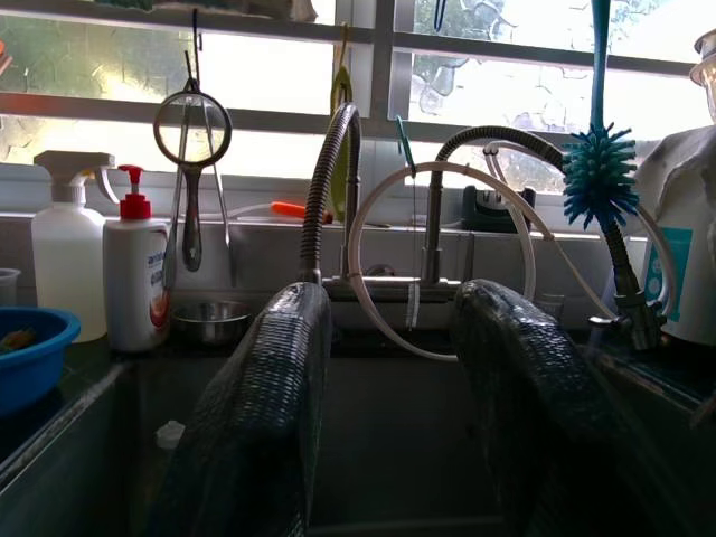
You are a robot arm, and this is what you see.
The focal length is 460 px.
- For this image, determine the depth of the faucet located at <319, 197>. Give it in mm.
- 334 mm, roughly.
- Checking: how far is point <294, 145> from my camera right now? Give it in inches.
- The camera is 22.4 in from point <294, 145>.
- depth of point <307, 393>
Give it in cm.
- 6.4 cm or so.
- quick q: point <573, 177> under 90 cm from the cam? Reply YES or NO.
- YES
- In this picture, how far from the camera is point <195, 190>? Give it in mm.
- I'd estimate 503 mm.
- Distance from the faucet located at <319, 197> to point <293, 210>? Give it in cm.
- I'd say 25.1 cm.
